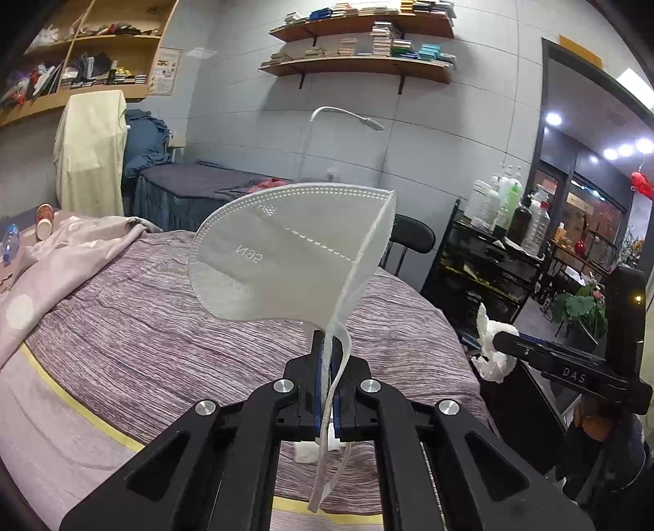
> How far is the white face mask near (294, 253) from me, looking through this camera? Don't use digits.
Ten centimetres.
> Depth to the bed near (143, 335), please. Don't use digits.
Twenty-five centimetres.
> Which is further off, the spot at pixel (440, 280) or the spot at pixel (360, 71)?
The spot at pixel (360, 71).
